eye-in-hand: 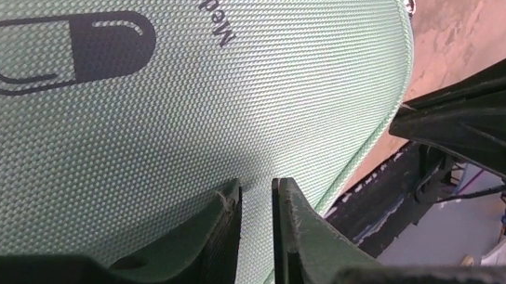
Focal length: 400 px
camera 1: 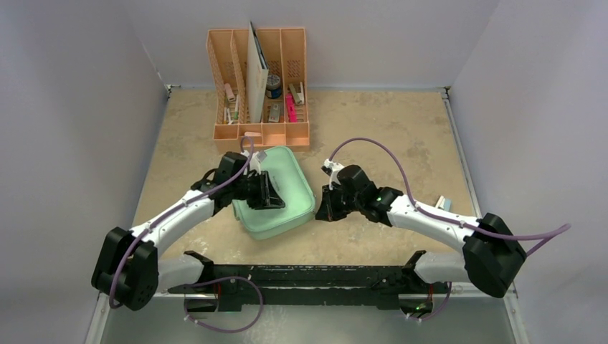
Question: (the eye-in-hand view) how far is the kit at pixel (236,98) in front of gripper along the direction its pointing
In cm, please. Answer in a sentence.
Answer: The gripper's remaining advance to be level with the kit at pixel (236,98) is 1.6 cm.

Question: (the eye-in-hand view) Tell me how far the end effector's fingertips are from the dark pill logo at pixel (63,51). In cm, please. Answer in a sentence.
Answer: The gap between the jaw tips and the dark pill logo at pixel (63,51) is about 8.1 cm.

